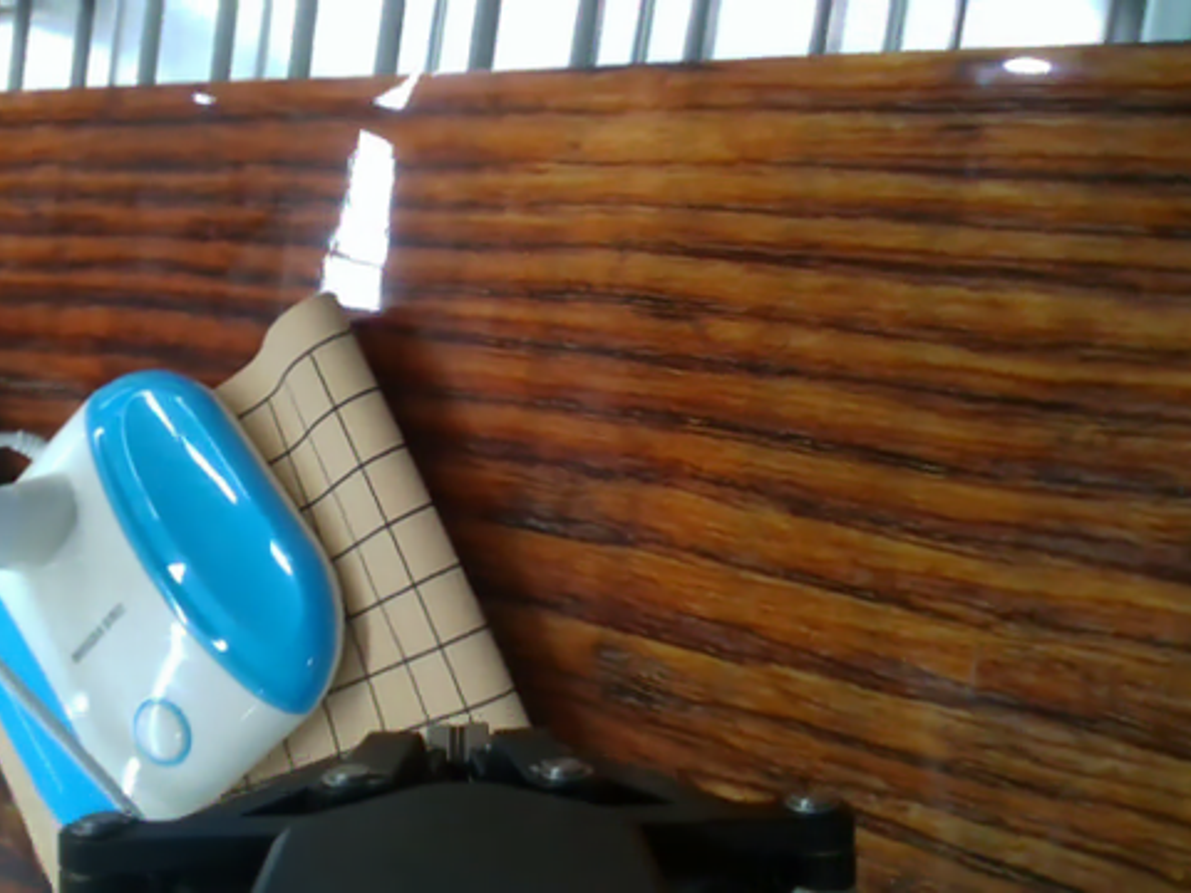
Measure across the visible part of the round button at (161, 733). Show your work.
Physical size ≈ 2.6 cm
Endpoints: (161, 698), (161, 765)
Size in pixels = 765 − 698 = 67 px
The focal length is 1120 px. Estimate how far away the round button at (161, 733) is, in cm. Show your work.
Distance from the camera = focal length × physical size / size in pixels = 1120 × 2.6 / 67 = 43.5 cm
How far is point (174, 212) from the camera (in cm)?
46.6
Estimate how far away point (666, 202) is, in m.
0.366
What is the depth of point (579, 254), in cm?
38.1
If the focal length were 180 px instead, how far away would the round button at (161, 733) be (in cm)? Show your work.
Distance from the camera = focal length × physical size / size in pixels = 180 × 2.6 / 67 = 7.0 cm
